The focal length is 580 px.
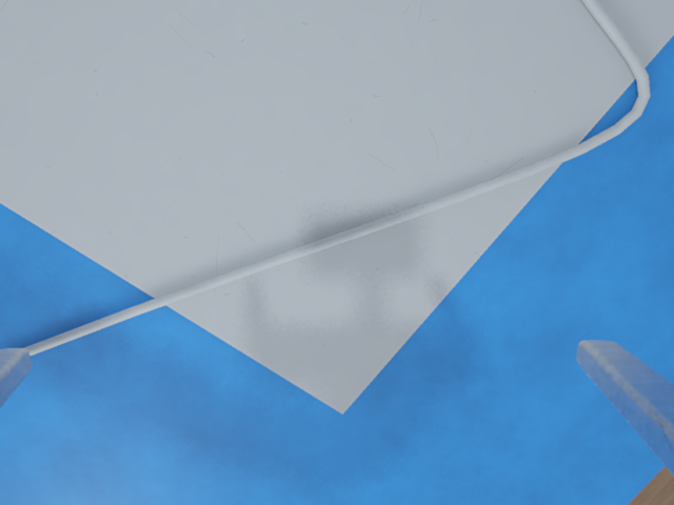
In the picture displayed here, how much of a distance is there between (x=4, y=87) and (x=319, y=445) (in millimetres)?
337

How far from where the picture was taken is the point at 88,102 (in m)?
0.358

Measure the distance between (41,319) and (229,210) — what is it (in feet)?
0.512

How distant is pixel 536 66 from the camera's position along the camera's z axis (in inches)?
15.01

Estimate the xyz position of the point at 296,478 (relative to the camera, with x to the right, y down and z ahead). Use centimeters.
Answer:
(-3.3, 18.2, 46.9)

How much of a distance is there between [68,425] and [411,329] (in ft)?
0.880

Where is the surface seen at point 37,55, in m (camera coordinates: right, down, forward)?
(-0.182, -0.120, 0.345)

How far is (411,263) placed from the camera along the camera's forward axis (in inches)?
16.42

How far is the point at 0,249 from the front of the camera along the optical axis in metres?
0.383

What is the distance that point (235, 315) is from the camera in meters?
0.416

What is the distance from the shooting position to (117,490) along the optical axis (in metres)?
0.456

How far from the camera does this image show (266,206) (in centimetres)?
39.2

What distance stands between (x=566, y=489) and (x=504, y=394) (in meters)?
0.114

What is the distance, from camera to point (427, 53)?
37.1 cm

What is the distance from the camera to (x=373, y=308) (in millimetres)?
426

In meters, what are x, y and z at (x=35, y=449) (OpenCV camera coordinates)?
(-0.232, 0.152, 0.436)

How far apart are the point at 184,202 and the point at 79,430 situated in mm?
200
